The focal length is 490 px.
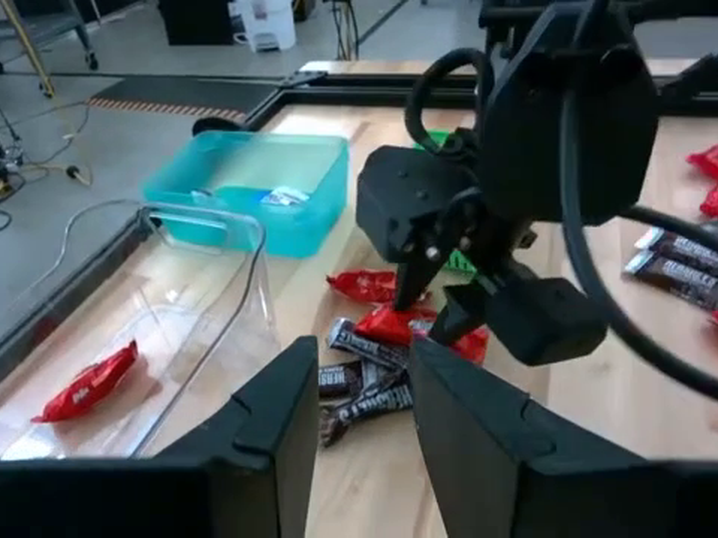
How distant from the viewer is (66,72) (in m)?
3.86

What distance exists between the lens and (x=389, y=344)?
0.35 meters

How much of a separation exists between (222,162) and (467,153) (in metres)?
0.36

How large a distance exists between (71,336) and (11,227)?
231.5 cm

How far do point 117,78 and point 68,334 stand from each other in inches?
156.58

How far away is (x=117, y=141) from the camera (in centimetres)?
282.8

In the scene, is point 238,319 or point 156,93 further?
point 156,93

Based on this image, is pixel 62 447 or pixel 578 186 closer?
pixel 578 186

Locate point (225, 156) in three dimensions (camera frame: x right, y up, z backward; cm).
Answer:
(-15.4, 13.0, -54.8)

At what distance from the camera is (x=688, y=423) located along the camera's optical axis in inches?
11.88

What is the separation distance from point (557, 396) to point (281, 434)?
30.1 cm

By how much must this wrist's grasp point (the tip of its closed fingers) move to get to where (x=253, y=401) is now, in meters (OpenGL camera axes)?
(-0.018, 0.000, 0.037)

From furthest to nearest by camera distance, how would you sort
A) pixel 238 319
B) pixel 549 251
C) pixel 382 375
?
pixel 549 251 > pixel 238 319 > pixel 382 375

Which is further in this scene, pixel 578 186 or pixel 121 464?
pixel 578 186

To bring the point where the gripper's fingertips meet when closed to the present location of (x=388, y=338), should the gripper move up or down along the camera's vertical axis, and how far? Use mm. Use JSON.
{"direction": "down", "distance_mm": 31}

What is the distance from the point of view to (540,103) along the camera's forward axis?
179 millimetres

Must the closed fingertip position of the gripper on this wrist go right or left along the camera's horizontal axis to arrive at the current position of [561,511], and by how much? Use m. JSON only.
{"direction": "right", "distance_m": 0.020}

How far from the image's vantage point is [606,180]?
7.28 inches

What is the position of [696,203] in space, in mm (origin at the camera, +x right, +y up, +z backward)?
(304, 59, -459)

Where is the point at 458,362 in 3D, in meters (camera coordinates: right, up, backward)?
(0.018, -0.018, -0.092)

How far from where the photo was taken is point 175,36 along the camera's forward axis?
408.3 cm

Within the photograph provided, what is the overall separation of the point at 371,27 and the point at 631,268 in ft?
12.06

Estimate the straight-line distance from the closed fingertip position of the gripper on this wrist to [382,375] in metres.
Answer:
0.23

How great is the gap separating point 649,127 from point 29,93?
4.52 meters

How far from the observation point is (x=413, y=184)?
10.48 inches

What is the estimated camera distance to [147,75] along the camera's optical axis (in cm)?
365.7

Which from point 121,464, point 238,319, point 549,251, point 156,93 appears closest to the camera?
point 121,464
